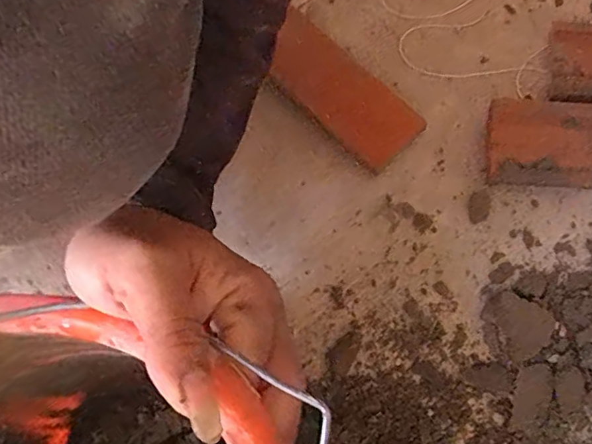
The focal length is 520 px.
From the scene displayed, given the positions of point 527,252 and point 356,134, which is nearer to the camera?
point 527,252

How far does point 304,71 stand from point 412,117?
9.7 cm

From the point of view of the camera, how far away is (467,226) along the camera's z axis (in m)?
0.392

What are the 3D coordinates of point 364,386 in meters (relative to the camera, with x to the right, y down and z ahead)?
(0.050, 0.120, 0.370)

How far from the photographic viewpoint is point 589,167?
374 mm

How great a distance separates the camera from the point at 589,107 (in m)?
0.374

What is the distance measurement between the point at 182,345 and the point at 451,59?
0.361 m

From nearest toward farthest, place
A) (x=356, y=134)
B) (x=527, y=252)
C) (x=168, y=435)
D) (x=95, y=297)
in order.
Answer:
(x=95, y=297) → (x=168, y=435) → (x=527, y=252) → (x=356, y=134)

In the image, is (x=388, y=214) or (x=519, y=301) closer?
(x=519, y=301)

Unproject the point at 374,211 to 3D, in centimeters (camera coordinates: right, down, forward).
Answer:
(6.3, -0.8, 40.8)

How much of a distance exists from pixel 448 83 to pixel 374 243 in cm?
16.1

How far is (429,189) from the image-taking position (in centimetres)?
40.5

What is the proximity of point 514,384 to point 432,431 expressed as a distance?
0.068 meters

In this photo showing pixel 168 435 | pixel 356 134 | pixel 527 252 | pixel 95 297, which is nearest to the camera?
pixel 95 297

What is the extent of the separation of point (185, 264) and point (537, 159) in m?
0.299

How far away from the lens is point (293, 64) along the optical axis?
43.3cm

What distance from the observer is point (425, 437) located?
35.1 centimetres

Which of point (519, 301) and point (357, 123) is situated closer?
point (519, 301)

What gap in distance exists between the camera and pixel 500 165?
0.397 meters

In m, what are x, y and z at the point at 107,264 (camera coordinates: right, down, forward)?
(-0.069, 0.016, 0.204)

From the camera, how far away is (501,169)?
0.396 meters

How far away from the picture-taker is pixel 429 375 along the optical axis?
366 mm
